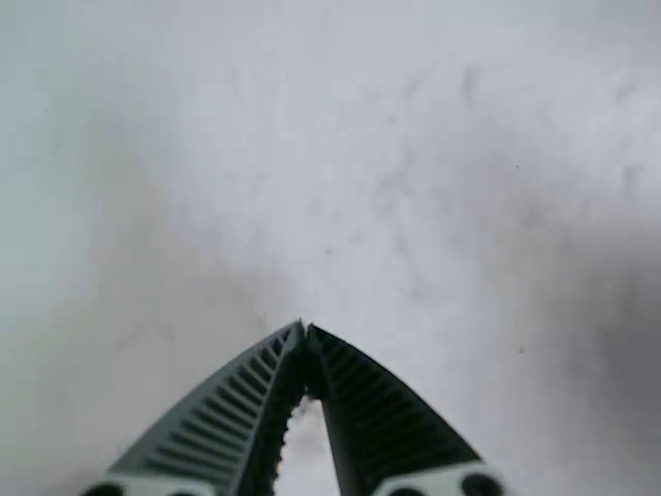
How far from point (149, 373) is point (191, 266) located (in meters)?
0.04

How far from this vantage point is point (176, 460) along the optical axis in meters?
0.08

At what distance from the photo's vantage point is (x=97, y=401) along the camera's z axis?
173mm

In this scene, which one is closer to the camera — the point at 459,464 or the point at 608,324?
the point at 459,464

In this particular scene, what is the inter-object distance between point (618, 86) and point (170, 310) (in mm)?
180

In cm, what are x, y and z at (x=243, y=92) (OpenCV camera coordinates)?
(-3.5, -6.2, 18.7)

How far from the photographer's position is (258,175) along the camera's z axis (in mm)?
180

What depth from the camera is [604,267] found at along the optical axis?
0.507 feet

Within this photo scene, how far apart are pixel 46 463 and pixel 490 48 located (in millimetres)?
224

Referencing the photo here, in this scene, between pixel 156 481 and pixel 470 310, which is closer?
pixel 156 481

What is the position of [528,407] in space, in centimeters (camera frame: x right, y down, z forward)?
(6.4, 5.1, 15.1)

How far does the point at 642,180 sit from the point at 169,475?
165 mm

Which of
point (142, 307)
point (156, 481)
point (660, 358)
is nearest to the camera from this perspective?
point (156, 481)

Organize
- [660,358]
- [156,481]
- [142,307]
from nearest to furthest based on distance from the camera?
[156,481], [660,358], [142,307]

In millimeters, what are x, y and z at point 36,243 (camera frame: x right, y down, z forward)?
(-119, -2, 189)

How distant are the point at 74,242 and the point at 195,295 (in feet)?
0.18

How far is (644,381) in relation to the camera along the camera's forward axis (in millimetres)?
147

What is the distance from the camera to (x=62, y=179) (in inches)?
7.58

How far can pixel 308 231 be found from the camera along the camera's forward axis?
0.17 meters

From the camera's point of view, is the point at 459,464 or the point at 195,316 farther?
the point at 195,316

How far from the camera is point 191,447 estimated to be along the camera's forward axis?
0.273ft

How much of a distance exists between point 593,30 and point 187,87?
0.16 meters

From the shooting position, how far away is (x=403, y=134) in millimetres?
173
